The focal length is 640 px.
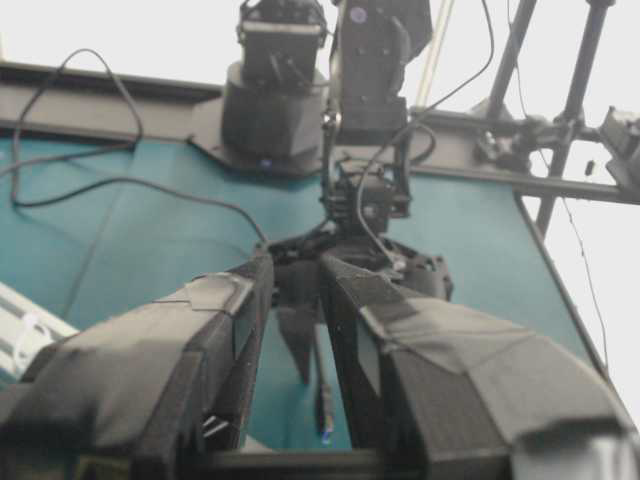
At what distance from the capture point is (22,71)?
0.87 meters

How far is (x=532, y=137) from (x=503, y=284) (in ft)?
0.95

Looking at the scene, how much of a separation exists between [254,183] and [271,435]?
33.5 centimetres

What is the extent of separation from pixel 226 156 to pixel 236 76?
93 mm

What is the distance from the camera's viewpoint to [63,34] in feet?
4.28

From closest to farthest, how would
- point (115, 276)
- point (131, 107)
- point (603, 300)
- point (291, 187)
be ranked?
point (115, 276) < point (603, 300) < point (291, 187) < point (131, 107)

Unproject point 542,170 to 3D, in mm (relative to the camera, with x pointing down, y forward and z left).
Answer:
(-88, 854, -314)

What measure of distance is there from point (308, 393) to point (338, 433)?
0.143 ft

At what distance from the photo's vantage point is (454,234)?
0.71 metres

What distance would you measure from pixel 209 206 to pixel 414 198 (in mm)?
242

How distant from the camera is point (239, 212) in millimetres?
683

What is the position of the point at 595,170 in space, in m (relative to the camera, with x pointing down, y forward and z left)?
(-0.090, 0.867, -0.392)

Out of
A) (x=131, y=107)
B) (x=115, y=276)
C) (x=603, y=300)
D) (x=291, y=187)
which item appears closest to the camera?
(x=115, y=276)

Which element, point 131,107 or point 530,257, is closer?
point 530,257

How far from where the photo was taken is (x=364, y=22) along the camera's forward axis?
1.355 feet

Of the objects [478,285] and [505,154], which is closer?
[478,285]

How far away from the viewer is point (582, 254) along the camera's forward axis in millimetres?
708

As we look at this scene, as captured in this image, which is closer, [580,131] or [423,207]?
[423,207]

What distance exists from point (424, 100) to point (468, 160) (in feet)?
2.18

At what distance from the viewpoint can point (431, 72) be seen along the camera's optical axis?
56.46 inches

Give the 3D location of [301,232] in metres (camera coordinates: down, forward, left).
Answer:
(-0.004, 0.669, 0.007)

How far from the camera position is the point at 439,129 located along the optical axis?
2.973ft

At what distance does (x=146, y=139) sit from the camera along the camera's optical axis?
2.562ft
